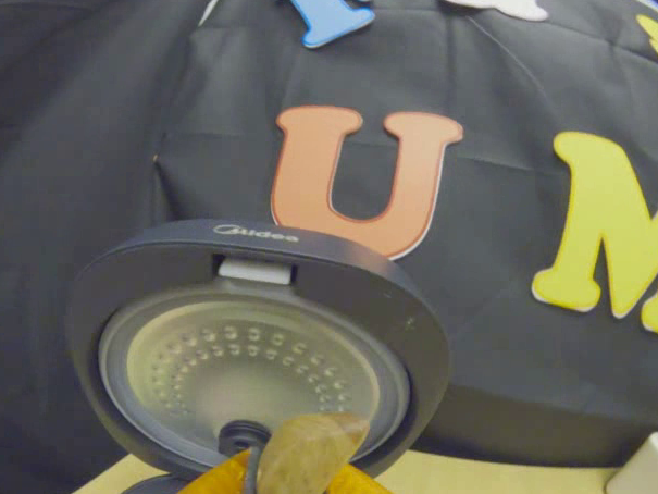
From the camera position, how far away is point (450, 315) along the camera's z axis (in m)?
0.53

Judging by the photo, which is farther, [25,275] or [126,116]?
[126,116]

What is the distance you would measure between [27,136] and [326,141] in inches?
21.97

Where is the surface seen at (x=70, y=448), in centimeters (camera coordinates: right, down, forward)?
(-61.5, 51.7, 55.0)

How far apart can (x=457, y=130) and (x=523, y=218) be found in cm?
18.5

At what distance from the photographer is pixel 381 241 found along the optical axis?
22.40 inches

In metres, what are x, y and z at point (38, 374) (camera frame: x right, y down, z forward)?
(-0.603, 0.269, 0.515)

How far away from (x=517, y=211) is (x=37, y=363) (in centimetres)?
94.1

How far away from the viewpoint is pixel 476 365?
1.658ft

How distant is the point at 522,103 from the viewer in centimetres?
48.8

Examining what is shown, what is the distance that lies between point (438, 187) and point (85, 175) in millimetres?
626

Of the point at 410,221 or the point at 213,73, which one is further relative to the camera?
the point at 213,73

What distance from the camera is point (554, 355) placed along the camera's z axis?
0.46m

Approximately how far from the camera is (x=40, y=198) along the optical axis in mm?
502

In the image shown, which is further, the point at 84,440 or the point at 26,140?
the point at 84,440

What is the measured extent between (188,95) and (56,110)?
0.28 meters

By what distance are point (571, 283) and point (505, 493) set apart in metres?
0.40

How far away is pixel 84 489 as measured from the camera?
0.717 feet

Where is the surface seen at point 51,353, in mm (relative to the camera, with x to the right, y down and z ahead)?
(-568, 217, 541)

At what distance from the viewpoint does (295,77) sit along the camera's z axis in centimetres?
63.5

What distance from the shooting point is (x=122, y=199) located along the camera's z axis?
627 mm
